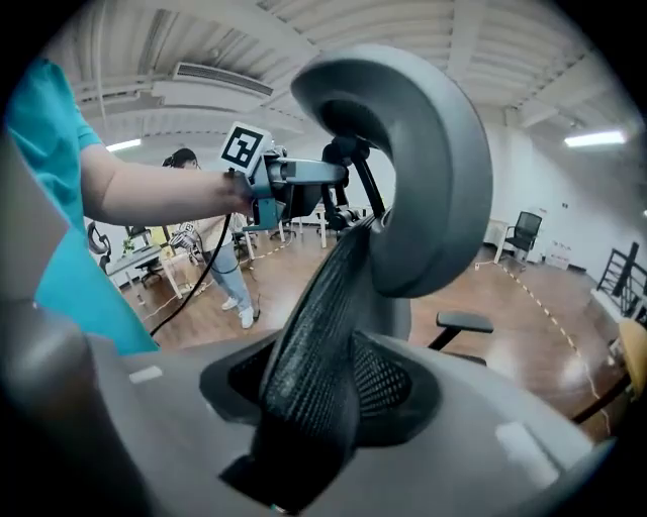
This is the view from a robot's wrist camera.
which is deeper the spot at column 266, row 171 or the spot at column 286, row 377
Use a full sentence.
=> Of the spot at column 266, row 171 and the spot at column 286, row 377, the one sitting further away is the spot at column 266, row 171.
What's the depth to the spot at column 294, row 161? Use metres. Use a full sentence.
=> The range from the camera to the spot at column 294, row 161 is 0.162 m.
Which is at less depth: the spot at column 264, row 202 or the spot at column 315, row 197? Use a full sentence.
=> Comparing how far the spot at column 264, row 202 and the spot at column 315, row 197 are from the camera, the nearer is the spot at column 264, row 202.
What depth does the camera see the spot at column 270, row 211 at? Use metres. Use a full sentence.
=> From the lens, the spot at column 270, row 211 is about 0.193 m away.
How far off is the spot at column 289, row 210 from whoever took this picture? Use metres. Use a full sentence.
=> The spot at column 289, row 210 sits 0.210 m from the camera.
